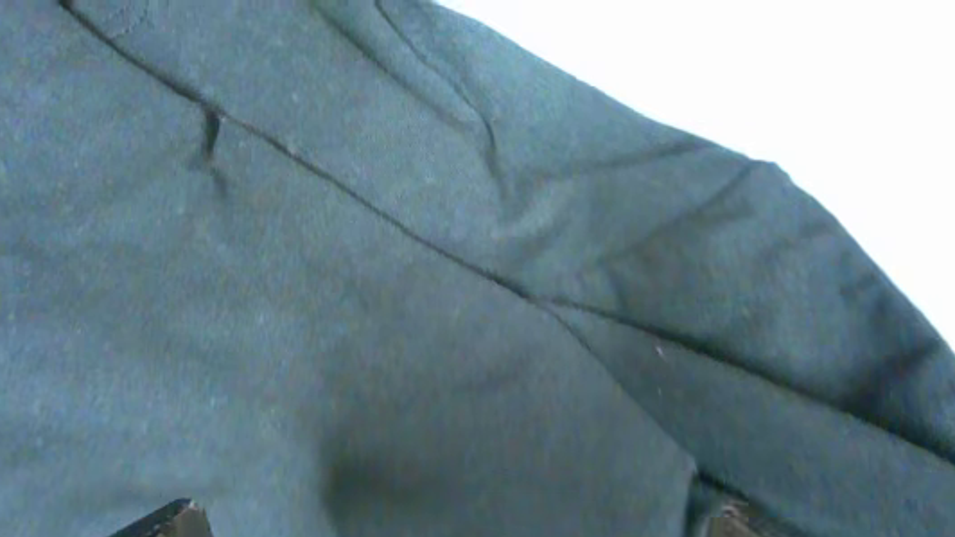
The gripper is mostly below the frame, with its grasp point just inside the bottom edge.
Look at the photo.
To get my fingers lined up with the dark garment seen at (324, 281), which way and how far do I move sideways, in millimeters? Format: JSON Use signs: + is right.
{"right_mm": -34}

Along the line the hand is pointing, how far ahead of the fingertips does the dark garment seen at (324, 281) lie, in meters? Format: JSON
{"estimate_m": 0.066}

